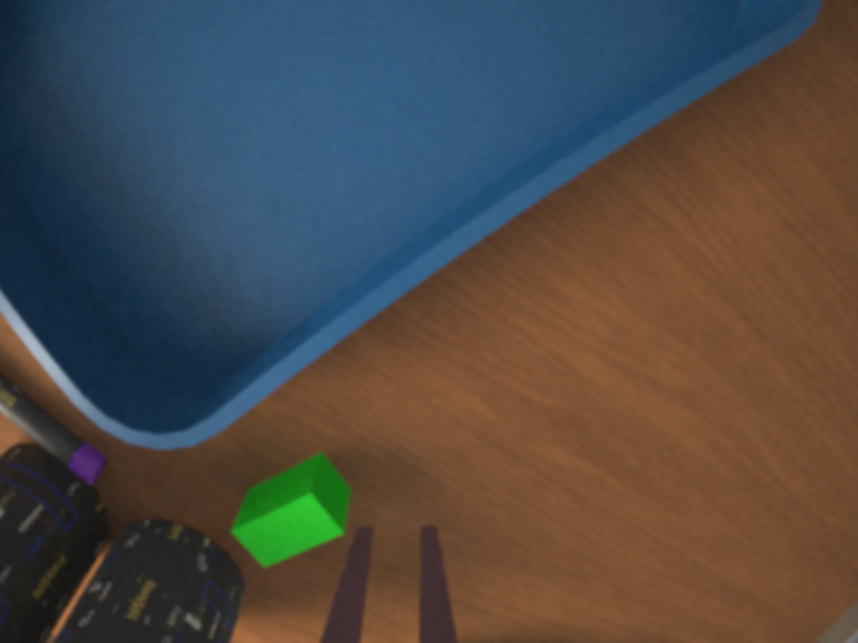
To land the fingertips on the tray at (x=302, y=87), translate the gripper 34 millimeters to the left, 128 millimeters up and 64 millimeters forward.
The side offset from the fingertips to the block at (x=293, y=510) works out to 42 millimeters to the left.
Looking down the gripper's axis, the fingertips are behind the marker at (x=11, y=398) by 53 millimeters.
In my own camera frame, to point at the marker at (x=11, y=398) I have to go up.
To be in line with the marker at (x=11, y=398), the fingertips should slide 181 millimeters to the left.
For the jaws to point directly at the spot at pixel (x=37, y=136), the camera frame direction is up.
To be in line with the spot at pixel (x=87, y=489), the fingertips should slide 153 millimeters to the left.
